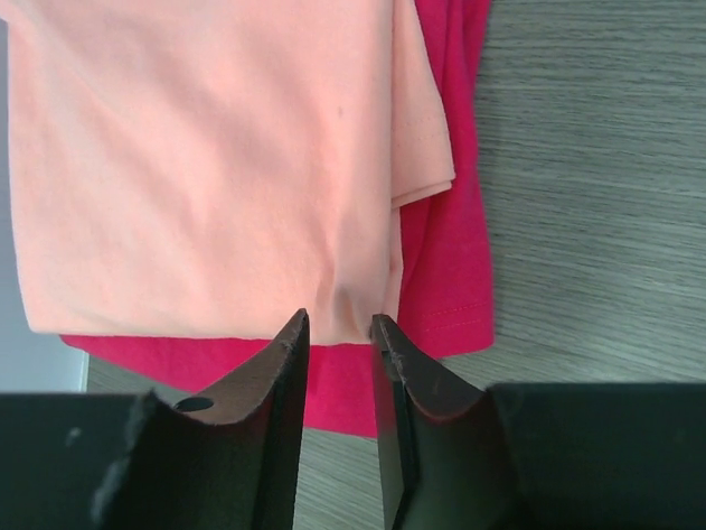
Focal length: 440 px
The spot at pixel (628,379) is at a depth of 18.1 cm.
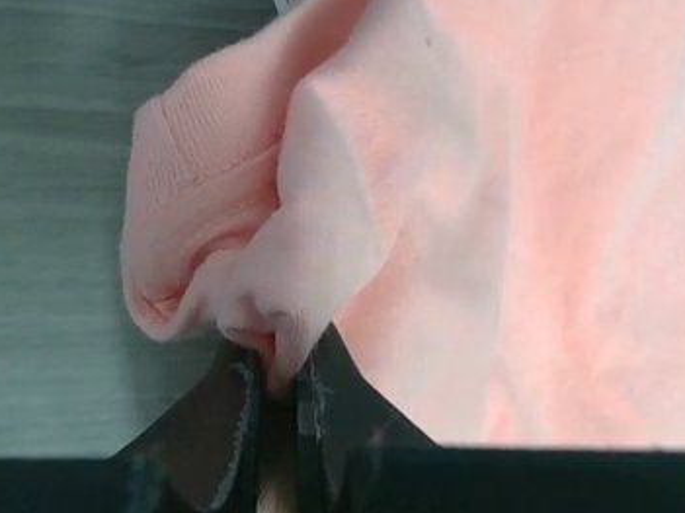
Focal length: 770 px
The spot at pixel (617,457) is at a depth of 3.6 cm.
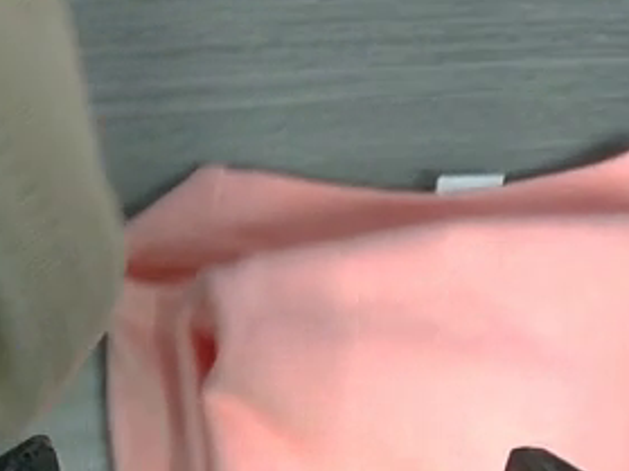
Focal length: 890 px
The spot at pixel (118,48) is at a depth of 23.0 cm.
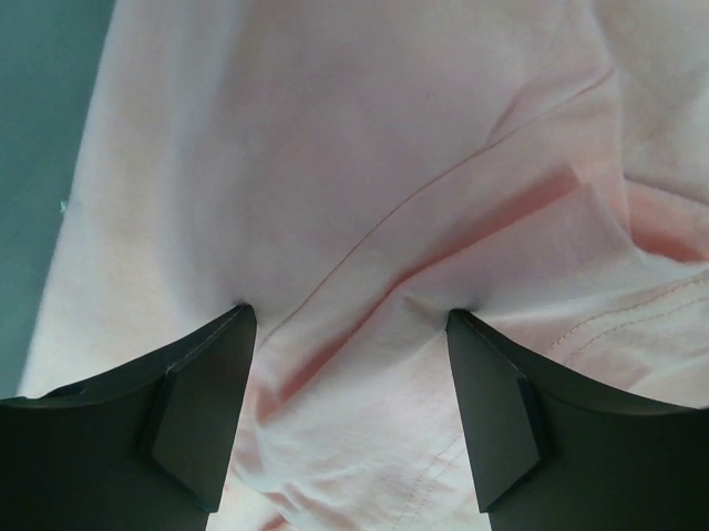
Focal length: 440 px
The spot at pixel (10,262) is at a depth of 16.2 cm.
